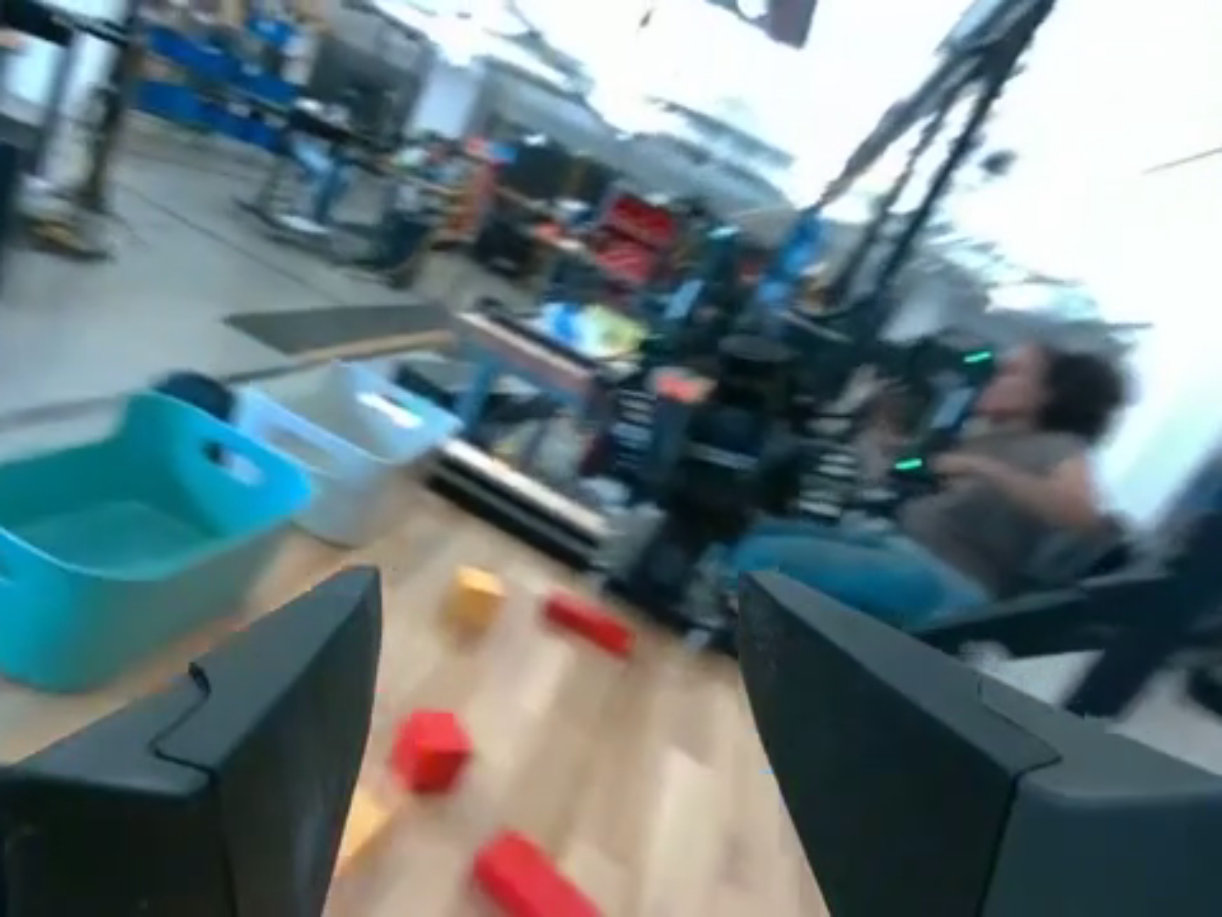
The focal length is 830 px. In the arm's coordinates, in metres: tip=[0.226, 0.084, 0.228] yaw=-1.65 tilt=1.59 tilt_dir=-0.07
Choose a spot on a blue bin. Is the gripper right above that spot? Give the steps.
Blue bin: pixel (16, 576)
Going straight down, the gripper lands: below the image
Error right in the image ≈ -0.159 m
Error up in the image ≈ 0.215 m
Image right, in the arm's axes = (cos(yaw), sin(yaw)) = (cos(-1.65), sin(-1.65)) = (-0.079, -0.997)
Image up, in the arm's axes = (-sin(yaw), cos(yaw)) = (0.997, -0.079)
Move = error right * image right + error up * image up = -0.159 * (-0.079, -0.997) + 0.215 * (0.997, -0.079) = (0.227, 0.142) m
New position = tip + move = (0.226, 0.084) + (0.227, 0.142) = (0.453, 0.226) m
Distance to move = sqrt(0.227^2 + 0.142^2) = 0.268 m
Lined up (within 0.02 m)? 0.268 >= 0.02, so no
